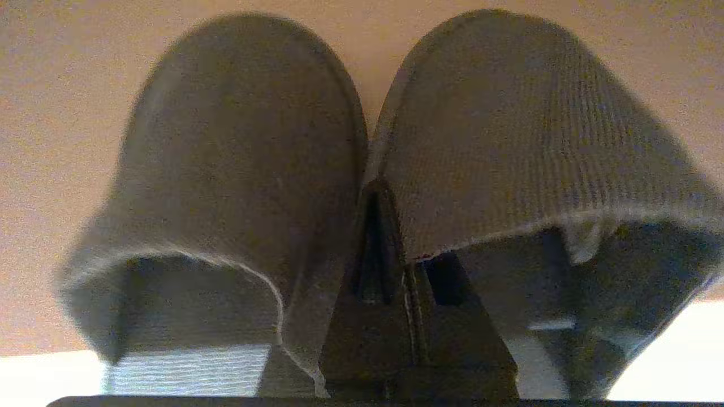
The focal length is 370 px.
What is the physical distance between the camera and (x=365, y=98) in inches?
6.93

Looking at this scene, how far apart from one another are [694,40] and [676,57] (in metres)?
0.015

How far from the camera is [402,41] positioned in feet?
0.602

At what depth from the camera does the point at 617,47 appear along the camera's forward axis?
19.0cm

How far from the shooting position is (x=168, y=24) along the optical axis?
180 millimetres

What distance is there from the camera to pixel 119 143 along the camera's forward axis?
0.166 m

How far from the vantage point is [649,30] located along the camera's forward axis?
193 millimetres

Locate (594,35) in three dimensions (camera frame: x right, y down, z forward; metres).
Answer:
(0.121, -0.090, 0.190)

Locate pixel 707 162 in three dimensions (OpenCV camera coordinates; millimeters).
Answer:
(170, -21, 178)

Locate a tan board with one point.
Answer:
[51,113]

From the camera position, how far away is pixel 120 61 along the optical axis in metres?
0.175

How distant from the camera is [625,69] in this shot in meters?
0.187

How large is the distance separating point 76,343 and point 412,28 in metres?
0.198
